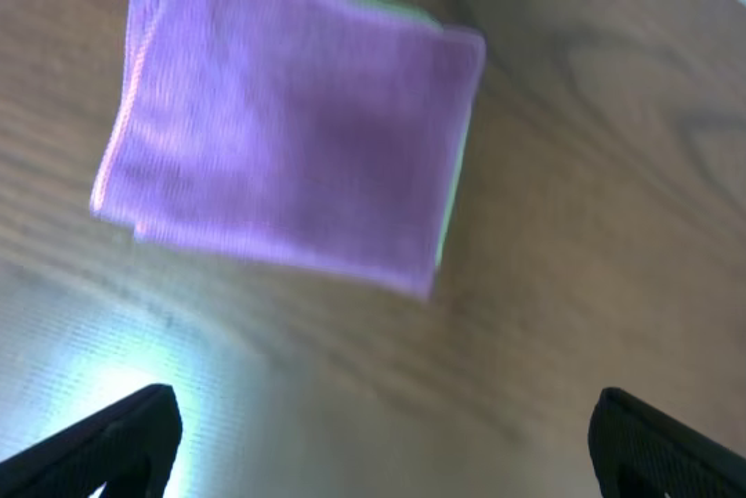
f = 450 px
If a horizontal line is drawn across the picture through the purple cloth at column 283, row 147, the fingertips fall below it.
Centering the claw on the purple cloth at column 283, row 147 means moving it 43 millimetres to the left and 24 millimetres up.
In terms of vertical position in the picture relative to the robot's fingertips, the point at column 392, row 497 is further down.
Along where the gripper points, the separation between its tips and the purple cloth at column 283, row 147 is 133 millimetres.
